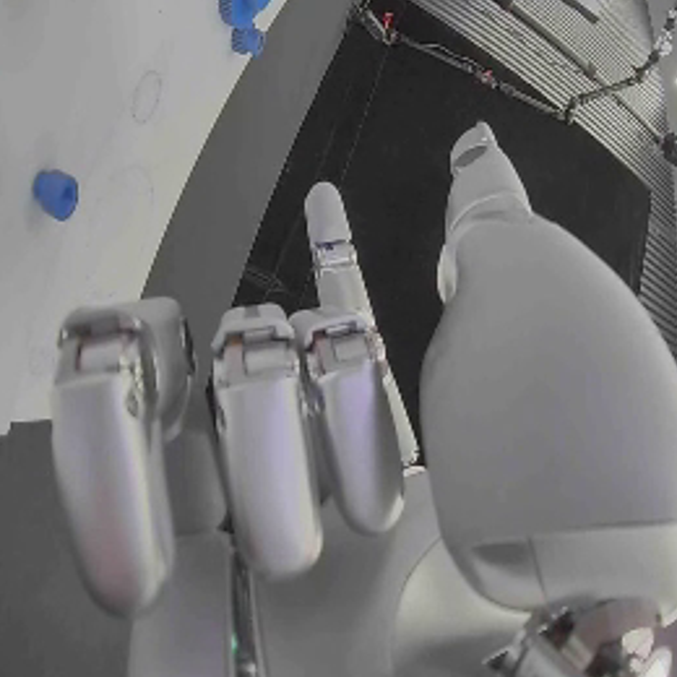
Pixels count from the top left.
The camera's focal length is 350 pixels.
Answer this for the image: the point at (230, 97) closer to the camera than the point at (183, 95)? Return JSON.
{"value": false}
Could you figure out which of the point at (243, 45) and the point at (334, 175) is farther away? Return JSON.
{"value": "point at (334, 175)"}
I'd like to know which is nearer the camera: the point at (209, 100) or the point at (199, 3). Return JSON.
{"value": "point at (199, 3)"}
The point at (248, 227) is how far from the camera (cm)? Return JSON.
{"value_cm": 49.3}
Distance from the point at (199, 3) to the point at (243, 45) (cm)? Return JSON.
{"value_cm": 6.0}
